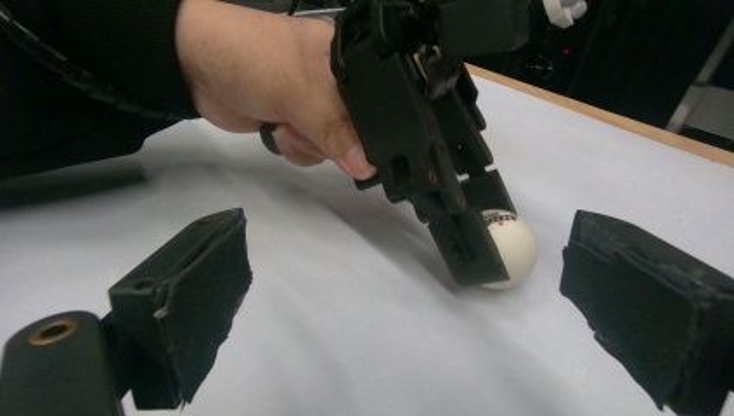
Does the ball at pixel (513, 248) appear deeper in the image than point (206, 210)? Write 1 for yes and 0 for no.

0

